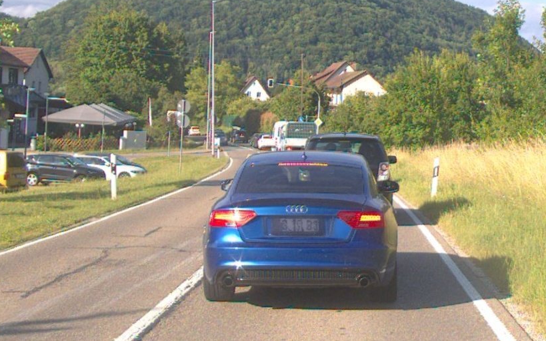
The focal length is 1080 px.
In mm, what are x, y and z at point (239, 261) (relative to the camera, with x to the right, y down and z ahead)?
(-282, 741, 9340)

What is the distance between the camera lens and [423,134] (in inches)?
2577

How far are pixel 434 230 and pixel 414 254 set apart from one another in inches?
154

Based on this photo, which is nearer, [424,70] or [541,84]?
[541,84]

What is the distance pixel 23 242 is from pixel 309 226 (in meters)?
8.15

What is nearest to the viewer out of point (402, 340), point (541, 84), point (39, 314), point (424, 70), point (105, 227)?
point (402, 340)

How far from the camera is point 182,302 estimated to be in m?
10.2

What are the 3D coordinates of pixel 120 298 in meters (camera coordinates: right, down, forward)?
(-1.42, 1.15, 10.40)

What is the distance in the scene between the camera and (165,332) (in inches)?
341

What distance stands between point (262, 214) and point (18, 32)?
74.5 ft

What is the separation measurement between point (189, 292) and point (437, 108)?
57029mm

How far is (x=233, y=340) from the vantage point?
838 cm

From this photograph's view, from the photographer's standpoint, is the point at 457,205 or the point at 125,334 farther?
the point at 457,205

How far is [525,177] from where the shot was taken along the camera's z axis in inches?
857

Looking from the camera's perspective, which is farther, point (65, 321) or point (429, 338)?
point (65, 321)

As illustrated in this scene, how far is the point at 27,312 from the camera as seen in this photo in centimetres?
963

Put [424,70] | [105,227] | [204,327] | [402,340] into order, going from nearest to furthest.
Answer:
1. [402,340]
2. [204,327]
3. [105,227]
4. [424,70]

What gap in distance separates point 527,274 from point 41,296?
4914 mm

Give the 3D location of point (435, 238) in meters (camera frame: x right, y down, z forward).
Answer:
(2.53, 1.03, 16.70)

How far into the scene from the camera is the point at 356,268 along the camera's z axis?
930 cm

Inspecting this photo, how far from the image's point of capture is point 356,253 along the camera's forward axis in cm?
926

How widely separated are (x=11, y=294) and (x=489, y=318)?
15.3 ft

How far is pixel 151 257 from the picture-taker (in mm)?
14094
